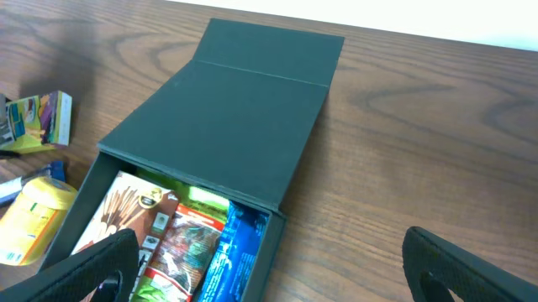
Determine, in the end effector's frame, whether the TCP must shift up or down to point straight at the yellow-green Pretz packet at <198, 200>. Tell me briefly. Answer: Shift down.
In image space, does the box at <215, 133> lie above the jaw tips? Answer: Yes.
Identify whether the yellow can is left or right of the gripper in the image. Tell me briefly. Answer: Left, no doubt.
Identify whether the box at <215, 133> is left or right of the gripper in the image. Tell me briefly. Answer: Left, no doubt.
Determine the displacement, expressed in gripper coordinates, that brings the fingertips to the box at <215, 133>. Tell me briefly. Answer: Shift 5.5 cm left, 3.3 cm down and 19.7 cm forward.
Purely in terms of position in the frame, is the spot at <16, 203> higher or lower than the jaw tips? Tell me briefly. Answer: The spot at <16, 203> is higher in the frame.
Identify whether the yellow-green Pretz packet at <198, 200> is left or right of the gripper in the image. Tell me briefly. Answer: Left, no doubt.
